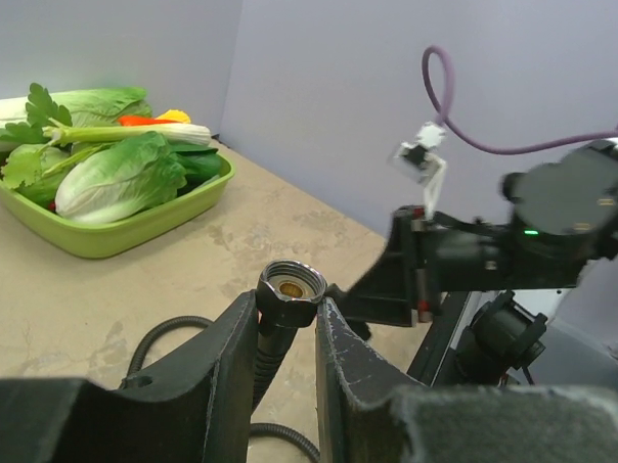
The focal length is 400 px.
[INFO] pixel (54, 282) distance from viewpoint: 52.6 centimeters
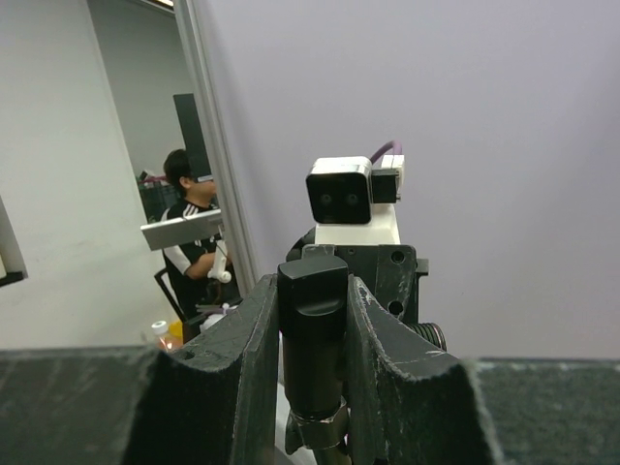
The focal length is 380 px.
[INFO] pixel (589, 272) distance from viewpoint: 56.2 centimeters
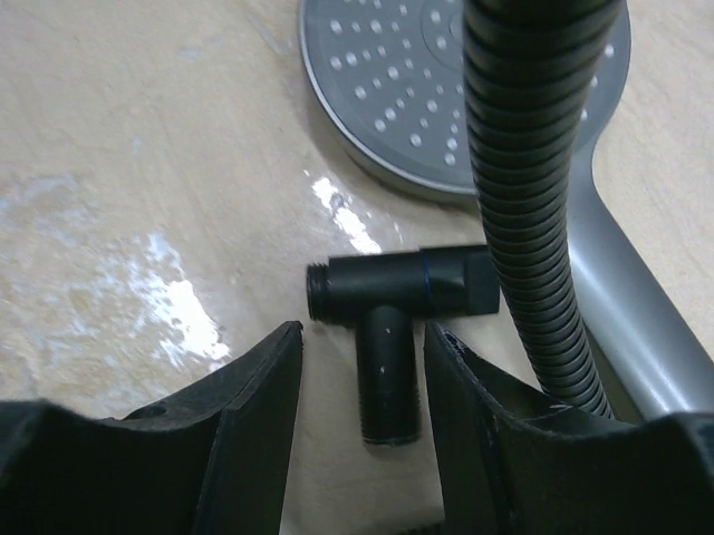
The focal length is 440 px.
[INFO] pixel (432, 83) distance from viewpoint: 14.8 centimeters
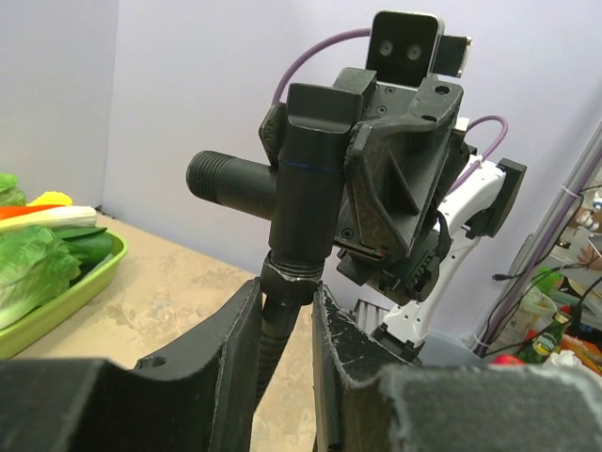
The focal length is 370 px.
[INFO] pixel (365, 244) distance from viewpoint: 16.2 centimeters
